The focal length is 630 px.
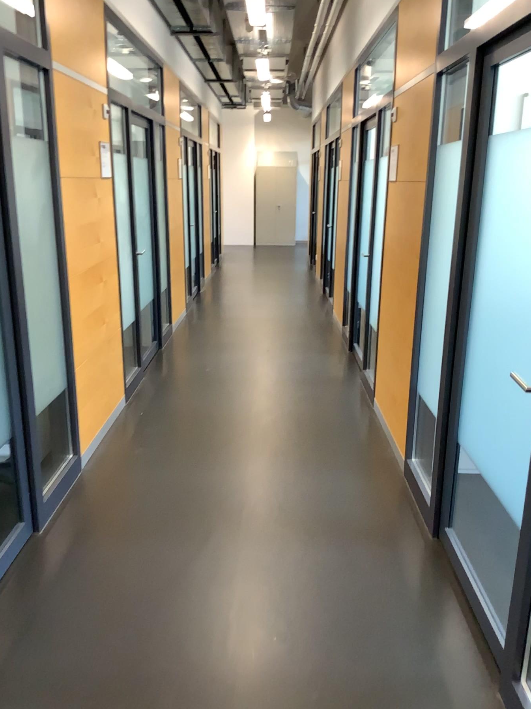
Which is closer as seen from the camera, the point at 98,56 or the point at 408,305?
the point at 408,305

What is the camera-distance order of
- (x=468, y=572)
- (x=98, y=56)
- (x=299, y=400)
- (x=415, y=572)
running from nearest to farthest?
1. (x=468, y=572)
2. (x=415, y=572)
3. (x=98, y=56)
4. (x=299, y=400)

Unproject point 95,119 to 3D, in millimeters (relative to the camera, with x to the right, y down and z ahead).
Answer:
(-1017, -1407, 3753)

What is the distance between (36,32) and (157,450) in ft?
7.51

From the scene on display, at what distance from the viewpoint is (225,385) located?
4.99 meters

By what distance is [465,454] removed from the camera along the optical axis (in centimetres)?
263

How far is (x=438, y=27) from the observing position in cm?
289

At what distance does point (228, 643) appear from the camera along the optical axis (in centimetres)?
222

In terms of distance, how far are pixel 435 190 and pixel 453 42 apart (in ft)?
2.15

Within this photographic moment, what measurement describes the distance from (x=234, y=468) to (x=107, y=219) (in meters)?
1.77

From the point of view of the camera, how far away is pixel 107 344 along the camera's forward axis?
13.2 feet

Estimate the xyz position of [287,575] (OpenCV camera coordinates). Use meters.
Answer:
(0.09, 0.91, 2.61)

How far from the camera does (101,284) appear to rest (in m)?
3.93

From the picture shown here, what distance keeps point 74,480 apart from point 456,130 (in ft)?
8.32

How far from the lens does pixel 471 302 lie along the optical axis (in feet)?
7.98

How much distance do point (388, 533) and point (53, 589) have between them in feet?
4.83

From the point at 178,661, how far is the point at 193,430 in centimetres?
206

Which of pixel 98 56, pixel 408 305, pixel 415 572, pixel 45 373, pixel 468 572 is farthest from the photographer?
pixel 98 56

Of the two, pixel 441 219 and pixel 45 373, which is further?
pixel 45 373

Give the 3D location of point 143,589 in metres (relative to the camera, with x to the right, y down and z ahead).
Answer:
(-0.49, 0.93, 2.50)

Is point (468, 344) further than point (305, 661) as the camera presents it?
Yes

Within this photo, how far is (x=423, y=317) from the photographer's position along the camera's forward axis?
3.16m

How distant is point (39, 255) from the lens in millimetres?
3013
